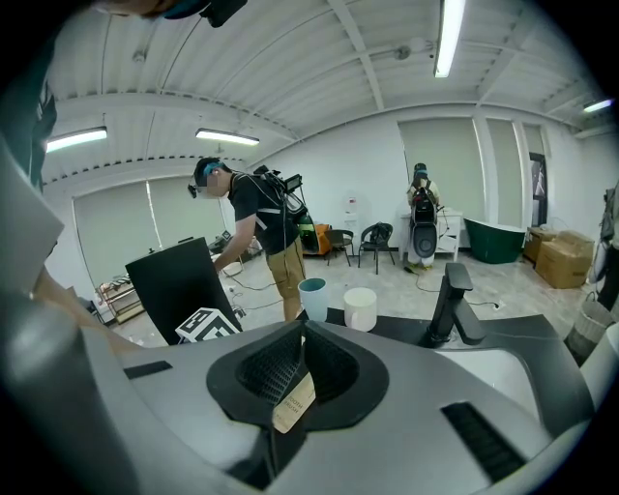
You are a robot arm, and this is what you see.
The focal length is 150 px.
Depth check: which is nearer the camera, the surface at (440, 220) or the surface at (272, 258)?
Comparing how far the surface at (440, 220) and the surface at (272, 258) are from the camera, the nearer is the surface at (272, 258).
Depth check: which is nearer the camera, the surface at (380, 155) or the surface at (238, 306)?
Comparing how far the surface at (380, 155) and the surface at (238, 306) are from the camera, the nearer is the surface at (238, 306).
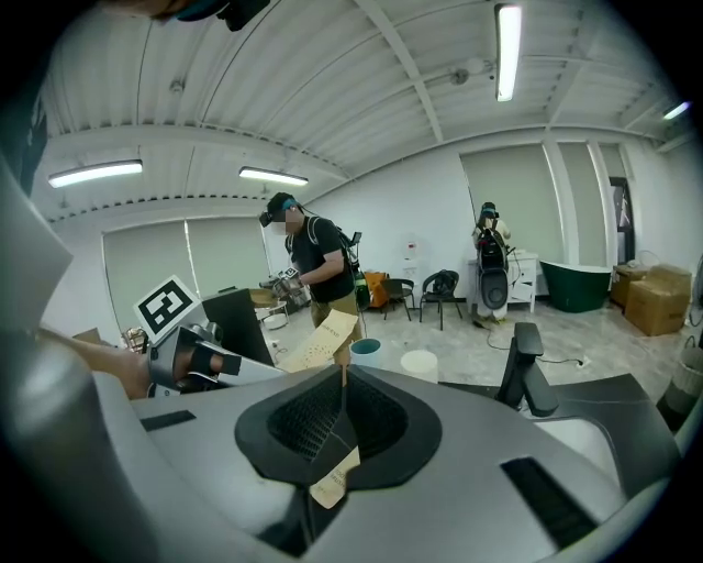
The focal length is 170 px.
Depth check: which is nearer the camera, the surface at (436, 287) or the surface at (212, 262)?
Comparing how far the surface at (436, 287) and the surface at (212, 262) are from the camera, the nearer is the surface at (436, 287).
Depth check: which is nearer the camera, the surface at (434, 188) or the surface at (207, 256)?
Comparing how far the surface at (434, 188) and the surface at (207, 256) are from the camera, the nearer is the surface at (434, 188).
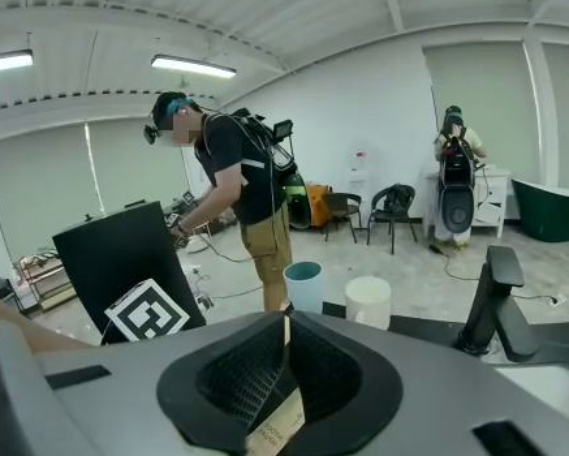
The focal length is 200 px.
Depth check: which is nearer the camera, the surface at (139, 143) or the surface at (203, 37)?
Comparing how far the surface at (139, 143) and the surface at (203, 37) are from the camera, the nearer is the surface at (203, 37).
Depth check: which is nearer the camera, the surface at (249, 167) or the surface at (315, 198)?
Comparing how far the surface at (249, 167) and the surface at (315, 198) are from the camera, the nearer is the surface at (249, 167).
